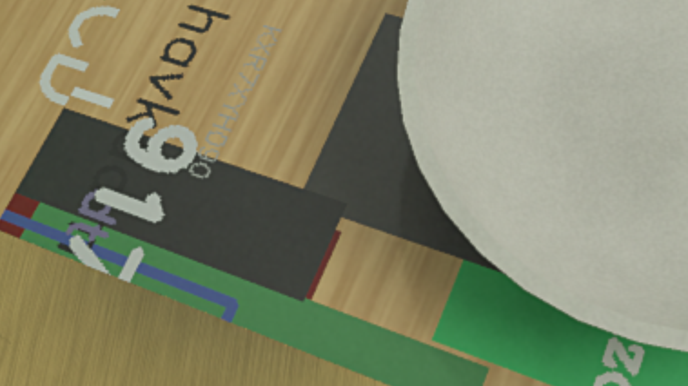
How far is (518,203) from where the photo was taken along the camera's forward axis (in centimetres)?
14.0

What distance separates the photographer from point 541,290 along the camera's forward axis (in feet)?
0.39

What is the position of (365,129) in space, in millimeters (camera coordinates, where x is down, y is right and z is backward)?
(-13, 5, -162)

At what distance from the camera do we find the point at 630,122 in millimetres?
148

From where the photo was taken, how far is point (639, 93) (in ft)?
0.49

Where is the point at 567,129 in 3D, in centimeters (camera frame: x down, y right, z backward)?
(-1.2, 4.2, -15.0)

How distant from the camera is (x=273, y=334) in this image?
5.87 inches

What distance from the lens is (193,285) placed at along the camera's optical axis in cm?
15.6

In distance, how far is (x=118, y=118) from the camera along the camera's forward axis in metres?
0.17

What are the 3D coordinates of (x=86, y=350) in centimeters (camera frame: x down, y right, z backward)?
(3.1, -5.0, -15.5)

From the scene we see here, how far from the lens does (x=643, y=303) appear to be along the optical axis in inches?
4.93

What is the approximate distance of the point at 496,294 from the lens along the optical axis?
14.4cm
